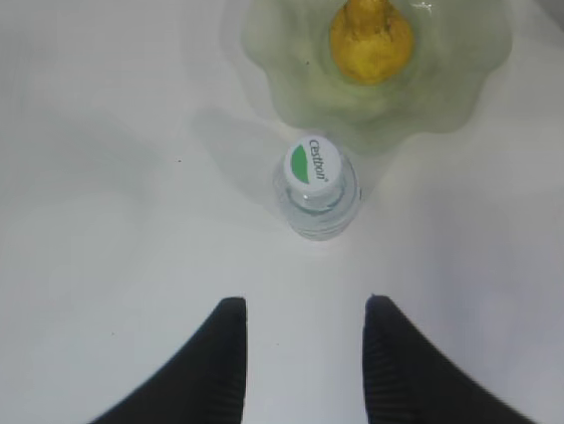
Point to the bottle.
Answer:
(315, 184)

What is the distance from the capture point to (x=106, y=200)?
17.88 inches

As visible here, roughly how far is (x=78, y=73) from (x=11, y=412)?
1.006 ft

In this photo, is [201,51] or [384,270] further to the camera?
[201,51]

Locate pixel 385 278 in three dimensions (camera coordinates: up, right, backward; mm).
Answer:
(-57, 89, -422)

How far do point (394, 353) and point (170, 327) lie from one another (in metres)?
0.369

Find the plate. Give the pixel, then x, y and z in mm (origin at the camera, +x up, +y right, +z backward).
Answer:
(275, 68), at (124, -6, -427)

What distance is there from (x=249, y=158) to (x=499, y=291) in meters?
0.244

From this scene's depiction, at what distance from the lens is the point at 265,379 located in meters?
0.419

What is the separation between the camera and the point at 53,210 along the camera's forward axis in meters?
0.457

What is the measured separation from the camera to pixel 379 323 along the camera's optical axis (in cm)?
10.2

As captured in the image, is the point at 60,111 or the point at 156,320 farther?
the point at 60,111

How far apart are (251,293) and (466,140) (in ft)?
0.763

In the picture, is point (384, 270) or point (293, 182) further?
point (384, 270)

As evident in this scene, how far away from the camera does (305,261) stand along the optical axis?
0.430 metres

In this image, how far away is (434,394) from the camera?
7.8 centimetres

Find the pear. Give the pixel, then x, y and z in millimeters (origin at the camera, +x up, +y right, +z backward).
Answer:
(371,43), at (134, 72, -391)

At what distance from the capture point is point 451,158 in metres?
0.432

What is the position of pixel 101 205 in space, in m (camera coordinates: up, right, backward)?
(0.006, -0.163, -0.454)

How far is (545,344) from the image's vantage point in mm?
404
